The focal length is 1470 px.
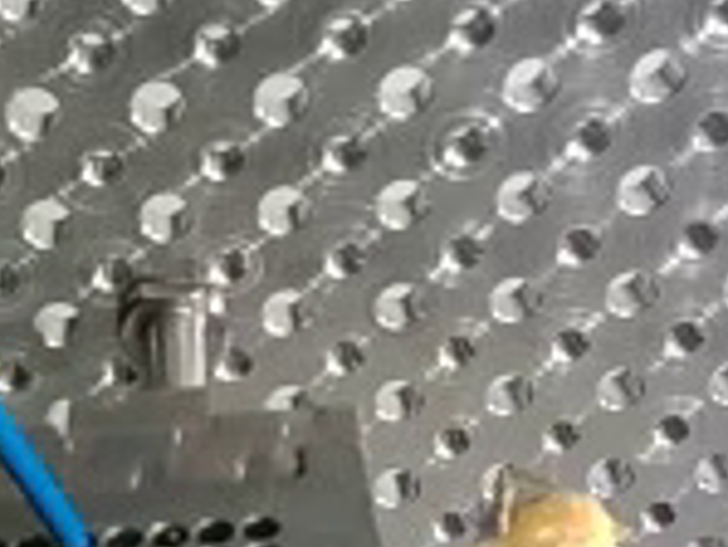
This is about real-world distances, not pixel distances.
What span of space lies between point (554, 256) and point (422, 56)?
4.4 centimetres

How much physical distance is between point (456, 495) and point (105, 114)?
0.329 ft

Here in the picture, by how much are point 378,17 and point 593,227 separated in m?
0.053

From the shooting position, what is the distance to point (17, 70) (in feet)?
0.749

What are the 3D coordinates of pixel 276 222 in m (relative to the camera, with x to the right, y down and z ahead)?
(-0.015, -0.009, 0.248)

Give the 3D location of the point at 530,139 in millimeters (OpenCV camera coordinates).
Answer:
(27, -22, 245)

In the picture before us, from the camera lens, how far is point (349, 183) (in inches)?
9.62

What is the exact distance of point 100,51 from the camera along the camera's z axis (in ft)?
0.753

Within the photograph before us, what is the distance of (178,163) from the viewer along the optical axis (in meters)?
0.239

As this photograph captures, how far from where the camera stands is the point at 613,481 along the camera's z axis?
0.932ft

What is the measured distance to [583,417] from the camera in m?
0.273

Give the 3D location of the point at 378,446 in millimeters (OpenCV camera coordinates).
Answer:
(3, 32, 272)

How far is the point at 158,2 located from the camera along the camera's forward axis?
22.6 cm

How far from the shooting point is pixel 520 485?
277 mm

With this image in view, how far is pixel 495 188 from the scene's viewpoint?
24.8cm
